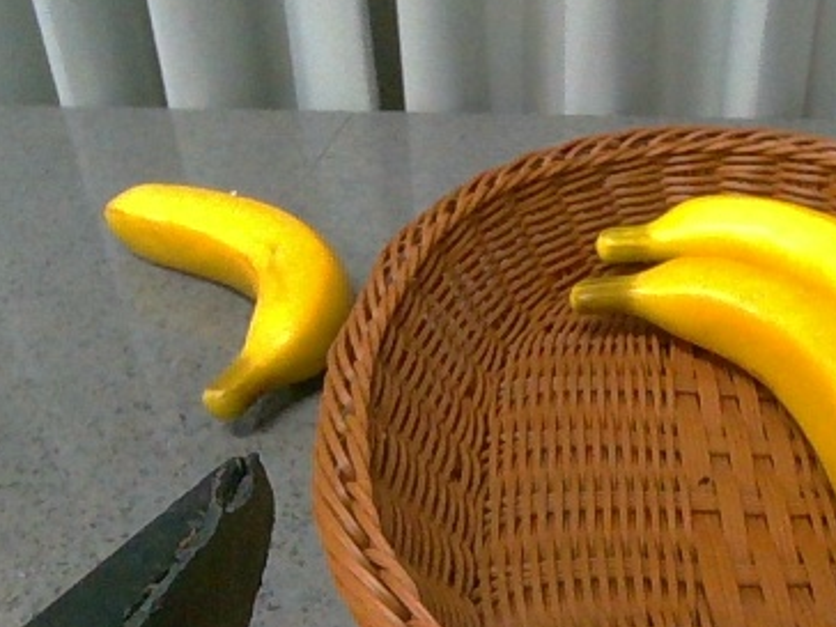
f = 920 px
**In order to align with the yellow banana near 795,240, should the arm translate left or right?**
Right

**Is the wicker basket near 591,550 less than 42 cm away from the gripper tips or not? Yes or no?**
Yes

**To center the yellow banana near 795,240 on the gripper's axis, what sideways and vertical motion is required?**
Right by 9.7 cm; down by 10.8 cm

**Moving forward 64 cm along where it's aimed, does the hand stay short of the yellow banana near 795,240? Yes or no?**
No

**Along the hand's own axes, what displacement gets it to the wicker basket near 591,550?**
Right by 0.8 cm; down by 14.6 cm; forward by 12.4 cm

